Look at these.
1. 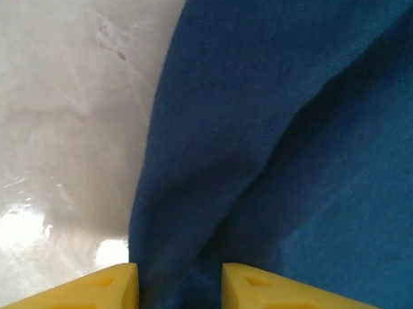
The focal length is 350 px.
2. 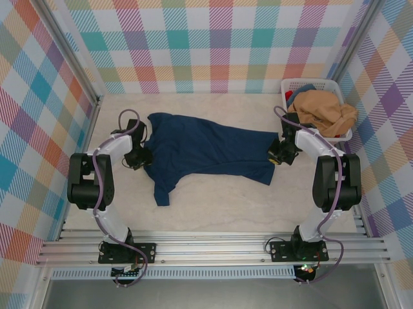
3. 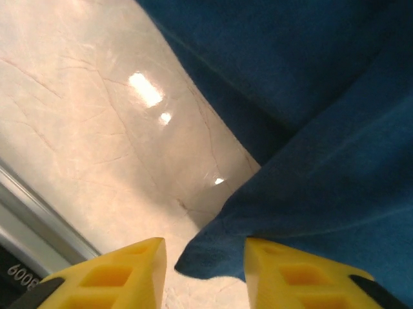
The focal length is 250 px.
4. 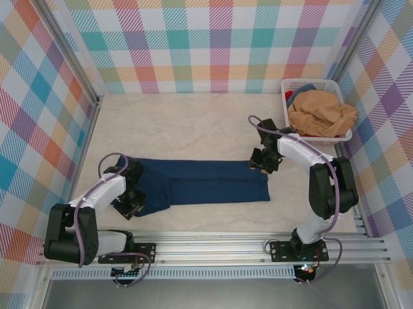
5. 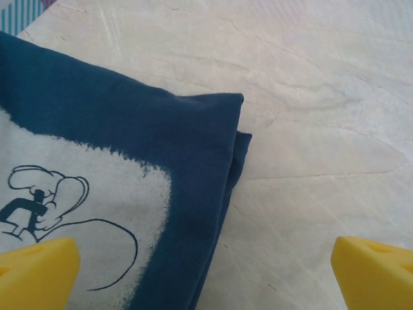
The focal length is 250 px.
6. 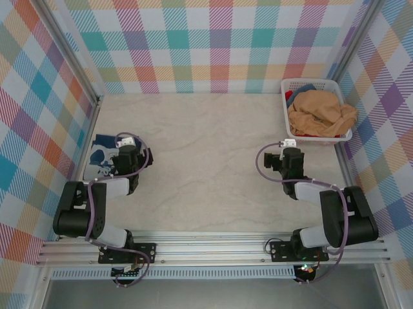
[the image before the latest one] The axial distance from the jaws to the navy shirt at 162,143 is 7.4 cm.
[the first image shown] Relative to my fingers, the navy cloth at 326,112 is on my right.
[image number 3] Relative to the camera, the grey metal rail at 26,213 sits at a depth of 12.0 cm.
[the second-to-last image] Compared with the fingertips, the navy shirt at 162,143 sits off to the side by 2.5 cm left.
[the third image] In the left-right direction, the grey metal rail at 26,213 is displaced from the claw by 8.5 cm left.
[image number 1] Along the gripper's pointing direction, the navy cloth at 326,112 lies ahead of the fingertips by 1.8 cm.
